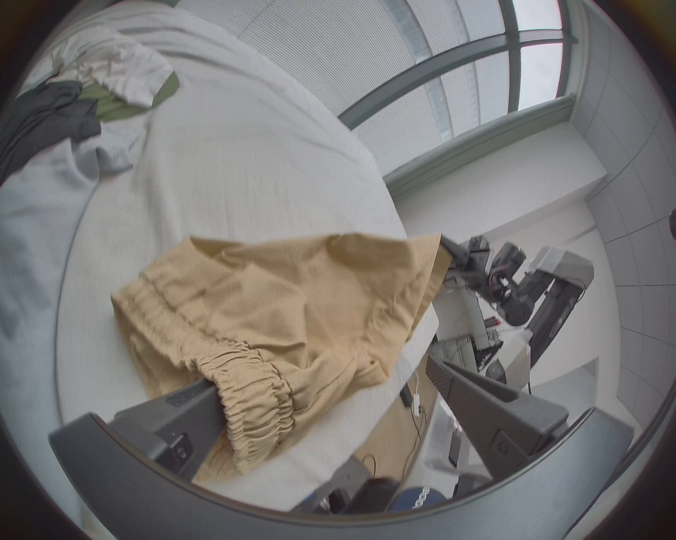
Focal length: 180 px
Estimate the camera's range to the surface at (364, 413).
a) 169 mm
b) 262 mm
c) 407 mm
b
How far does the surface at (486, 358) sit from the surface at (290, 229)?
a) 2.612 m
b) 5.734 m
a
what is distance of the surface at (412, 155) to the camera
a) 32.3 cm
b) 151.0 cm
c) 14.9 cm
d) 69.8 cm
b
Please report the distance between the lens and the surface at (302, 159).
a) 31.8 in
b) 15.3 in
b
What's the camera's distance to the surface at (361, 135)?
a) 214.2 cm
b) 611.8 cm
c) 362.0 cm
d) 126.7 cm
d
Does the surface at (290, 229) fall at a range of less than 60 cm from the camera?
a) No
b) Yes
b
